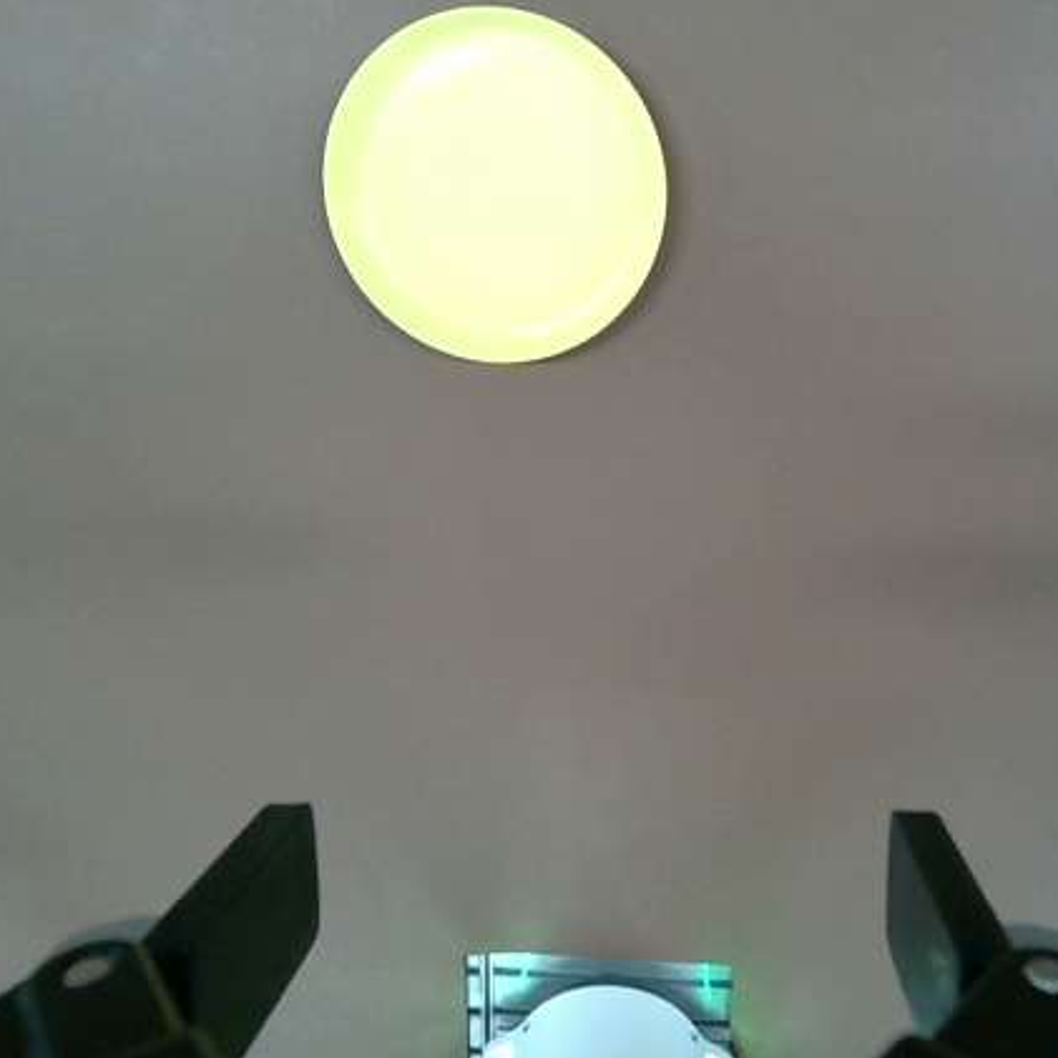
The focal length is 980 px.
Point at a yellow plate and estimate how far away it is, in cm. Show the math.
Pixel: (496, 164)
Edges: (495, 8), (495, 360)
Apparent size = 360 - 8 = 352 px
True size: about 18.5 cm
Distance = focal length * true size / apparent size = 980 * 18.5 / 352 = 51.5 cm
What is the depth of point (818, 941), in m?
0.701
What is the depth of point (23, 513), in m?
0.606
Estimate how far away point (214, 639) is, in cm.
63.1
